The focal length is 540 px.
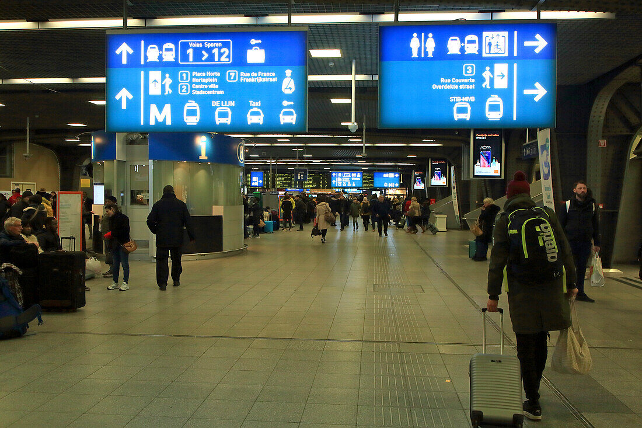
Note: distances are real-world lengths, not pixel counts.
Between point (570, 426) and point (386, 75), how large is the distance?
400cm

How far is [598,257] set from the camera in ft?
28.9

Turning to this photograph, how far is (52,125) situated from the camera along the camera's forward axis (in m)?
20.9

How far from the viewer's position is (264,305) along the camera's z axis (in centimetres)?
781

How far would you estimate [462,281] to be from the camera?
33.3 ft

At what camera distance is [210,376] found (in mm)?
4660

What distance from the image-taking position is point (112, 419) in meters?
3.72

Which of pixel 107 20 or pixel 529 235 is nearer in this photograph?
pixel 529 235

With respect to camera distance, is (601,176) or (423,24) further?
(601,176)

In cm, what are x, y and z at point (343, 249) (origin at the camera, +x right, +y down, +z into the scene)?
(67, 107, 1627)

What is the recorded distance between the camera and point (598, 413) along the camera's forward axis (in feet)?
12.7

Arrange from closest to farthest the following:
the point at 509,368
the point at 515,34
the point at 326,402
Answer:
the point at 509,368 → the point at 326,402 → the point at 515,34

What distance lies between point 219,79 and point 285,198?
19523mm

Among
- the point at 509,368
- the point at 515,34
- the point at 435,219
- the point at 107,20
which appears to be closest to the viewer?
the point at 509,368

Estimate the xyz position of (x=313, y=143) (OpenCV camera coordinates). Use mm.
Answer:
(-396, -3549, 27266)

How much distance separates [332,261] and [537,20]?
8319 millimetres

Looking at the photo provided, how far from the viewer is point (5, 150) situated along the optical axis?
2553 cm

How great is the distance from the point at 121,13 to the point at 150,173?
201 inches

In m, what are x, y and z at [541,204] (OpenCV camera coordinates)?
(5.48, -0.23, 13.48)

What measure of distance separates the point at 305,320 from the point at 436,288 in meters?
3.39

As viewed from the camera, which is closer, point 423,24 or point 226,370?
point 226,370

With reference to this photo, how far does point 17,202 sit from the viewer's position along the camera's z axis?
11.4 meters

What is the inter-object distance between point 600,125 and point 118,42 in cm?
967
